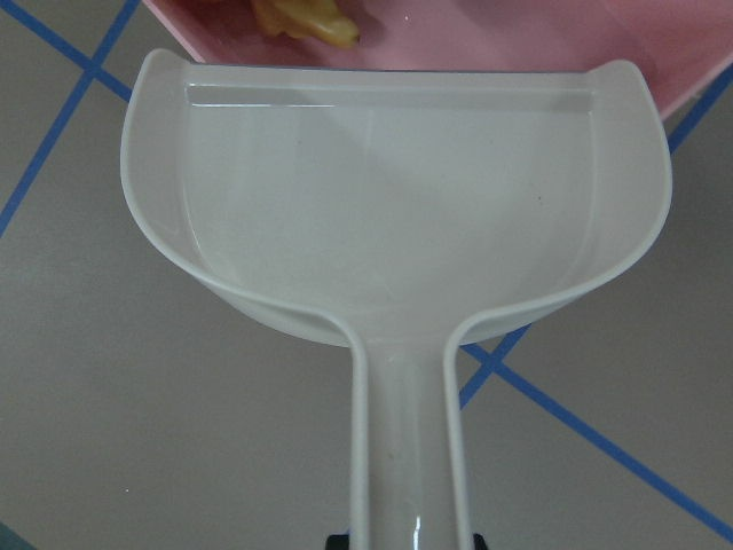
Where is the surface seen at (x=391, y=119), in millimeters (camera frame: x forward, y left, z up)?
(242, -11, 72)

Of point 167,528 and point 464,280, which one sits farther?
point 167,528

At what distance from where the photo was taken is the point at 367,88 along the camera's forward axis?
24.4 centimetres

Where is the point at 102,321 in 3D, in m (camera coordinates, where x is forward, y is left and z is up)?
(0.454, 0.226, -0.038)

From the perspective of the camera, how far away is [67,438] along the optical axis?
47.3 centimetres

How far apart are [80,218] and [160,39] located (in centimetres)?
16.0

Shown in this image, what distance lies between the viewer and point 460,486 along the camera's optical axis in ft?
0.453

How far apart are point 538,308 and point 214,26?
35.1 cm

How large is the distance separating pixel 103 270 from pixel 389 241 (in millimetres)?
320

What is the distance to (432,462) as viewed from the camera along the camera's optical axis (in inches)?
5.71

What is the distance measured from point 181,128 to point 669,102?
0.262m

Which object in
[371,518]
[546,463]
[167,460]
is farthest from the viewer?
[167,460]

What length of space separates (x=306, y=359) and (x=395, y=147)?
0.242 m

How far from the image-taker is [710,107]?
38.0cm

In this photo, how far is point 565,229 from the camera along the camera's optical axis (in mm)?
231

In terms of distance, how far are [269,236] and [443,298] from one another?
0.255 feet

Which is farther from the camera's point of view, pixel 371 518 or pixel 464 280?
pixel 464 280

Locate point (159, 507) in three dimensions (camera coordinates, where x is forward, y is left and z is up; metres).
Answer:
(0.470, 0.183, -0.204)

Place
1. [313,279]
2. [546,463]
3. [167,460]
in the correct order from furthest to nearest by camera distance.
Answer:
1. [167,460]
2. [546,463]
3. [313,279]

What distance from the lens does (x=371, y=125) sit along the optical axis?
0.242m

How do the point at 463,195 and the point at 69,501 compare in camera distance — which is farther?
the point at 69,501

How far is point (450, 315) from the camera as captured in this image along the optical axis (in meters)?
0.214

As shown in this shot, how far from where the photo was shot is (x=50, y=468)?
479mm
